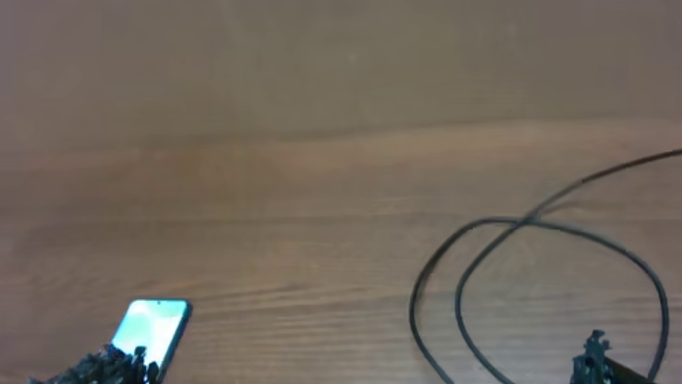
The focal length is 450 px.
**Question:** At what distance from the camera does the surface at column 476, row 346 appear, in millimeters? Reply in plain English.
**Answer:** Relative to the camera, the surface at column 476, row 346 sits at a depth of 373 millimeters.

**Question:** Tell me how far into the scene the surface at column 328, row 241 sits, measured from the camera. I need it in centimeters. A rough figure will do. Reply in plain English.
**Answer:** The z-distance from the camera to the surface at column 328, row 241 is 50 centimeters.

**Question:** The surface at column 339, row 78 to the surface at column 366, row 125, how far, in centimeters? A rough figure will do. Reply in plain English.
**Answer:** The distance of the surface at column 339, row 78 from the surface at column 366, row 125 is about 8 centimeters.

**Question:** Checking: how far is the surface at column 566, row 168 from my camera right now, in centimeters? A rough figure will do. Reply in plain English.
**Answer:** From where the picture was taken, the surface at column 566, row 168 is about 49 centimeters away.

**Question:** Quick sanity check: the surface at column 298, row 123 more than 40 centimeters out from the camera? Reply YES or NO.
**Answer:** YES

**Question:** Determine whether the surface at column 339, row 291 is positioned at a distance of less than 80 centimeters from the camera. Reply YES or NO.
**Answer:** YES

